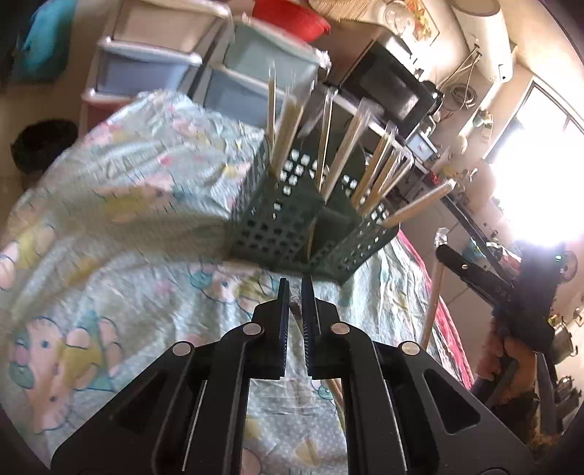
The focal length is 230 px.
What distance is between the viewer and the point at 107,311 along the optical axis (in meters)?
0.121

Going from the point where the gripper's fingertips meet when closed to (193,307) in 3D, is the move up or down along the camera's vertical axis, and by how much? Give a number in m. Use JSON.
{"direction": "down", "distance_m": 0.028}

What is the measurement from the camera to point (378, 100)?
710mm

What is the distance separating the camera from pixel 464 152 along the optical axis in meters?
1.490

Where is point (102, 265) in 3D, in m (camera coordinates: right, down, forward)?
(-0.161, 0.028, 0.140)

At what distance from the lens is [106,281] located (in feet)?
0.439

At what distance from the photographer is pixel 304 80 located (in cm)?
62.7

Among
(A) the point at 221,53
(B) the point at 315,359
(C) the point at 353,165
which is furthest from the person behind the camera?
(A) the point at 221,53

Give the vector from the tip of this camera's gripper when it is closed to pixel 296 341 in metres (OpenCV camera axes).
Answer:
(0.006, 0.070, 0.072)

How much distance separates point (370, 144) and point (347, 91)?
0.894m

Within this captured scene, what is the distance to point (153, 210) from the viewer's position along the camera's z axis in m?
0.211

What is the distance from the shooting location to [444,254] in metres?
0.200

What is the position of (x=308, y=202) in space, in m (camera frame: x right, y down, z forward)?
(0.016, -0.027, 0.199)

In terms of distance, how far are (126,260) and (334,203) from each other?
0.228 metres

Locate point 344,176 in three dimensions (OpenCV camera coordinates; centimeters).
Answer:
(6.5, -7.0, 26.7)

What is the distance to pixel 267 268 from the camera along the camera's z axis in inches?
9.80

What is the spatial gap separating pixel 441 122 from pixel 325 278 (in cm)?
194.7

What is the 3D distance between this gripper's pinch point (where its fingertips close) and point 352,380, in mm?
79

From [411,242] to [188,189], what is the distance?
64.97 inches

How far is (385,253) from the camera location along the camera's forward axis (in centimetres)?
44.3

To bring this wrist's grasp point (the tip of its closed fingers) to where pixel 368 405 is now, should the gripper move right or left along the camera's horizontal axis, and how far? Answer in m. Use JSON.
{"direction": "right", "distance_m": 0.020}

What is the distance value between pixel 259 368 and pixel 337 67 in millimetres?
920

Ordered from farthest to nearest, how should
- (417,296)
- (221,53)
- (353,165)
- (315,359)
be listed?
(221,53), (417,296), (353,165), (315,359)

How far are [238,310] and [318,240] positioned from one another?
0.111m

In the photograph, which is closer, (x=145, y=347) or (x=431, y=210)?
(x=145, y=347)

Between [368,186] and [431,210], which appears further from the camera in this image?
[431,210]

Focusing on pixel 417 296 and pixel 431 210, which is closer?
pixel 417 296
